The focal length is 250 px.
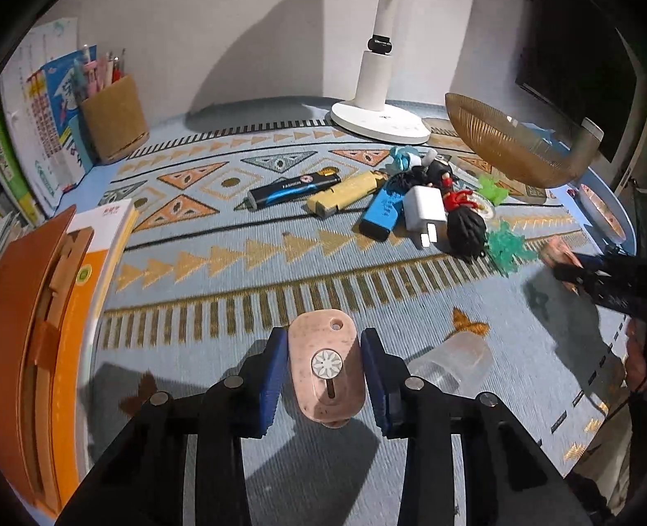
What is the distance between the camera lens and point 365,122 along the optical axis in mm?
308

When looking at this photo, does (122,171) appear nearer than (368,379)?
No

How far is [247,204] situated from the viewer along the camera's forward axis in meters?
0.205

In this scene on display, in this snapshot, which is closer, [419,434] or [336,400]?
[419,434]

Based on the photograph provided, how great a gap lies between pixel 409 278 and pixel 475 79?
542 mm

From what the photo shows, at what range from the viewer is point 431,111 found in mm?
431

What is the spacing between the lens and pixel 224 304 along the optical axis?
0.479ft

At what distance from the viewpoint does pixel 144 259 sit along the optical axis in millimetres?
161

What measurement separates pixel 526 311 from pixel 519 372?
57 mm

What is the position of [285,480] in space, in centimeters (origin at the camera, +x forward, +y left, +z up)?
(8.8, 1.9, -10.5)

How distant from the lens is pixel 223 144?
10.88 inches

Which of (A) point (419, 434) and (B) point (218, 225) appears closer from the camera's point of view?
(A) point (419, 434)

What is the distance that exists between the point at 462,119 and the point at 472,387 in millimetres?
340

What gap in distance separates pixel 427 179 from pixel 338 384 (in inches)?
7.04

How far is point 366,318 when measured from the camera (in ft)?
0.487

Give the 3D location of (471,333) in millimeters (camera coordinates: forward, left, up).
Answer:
(143, -99, -46)

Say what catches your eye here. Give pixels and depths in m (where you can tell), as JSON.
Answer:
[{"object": "clear plastic cap", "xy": [452, 363]}, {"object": "yellow lighter", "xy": [346, 195], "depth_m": 0.204}, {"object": "pen holder", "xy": [112, 113]}, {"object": "black-blue lighter", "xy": [292, 190], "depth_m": 0.204}, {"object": "pink oval case", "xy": [325, 369], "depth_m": 0.109}, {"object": "patterned mat", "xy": [201, 292], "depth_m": 0.150}]

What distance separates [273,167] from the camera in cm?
24.4
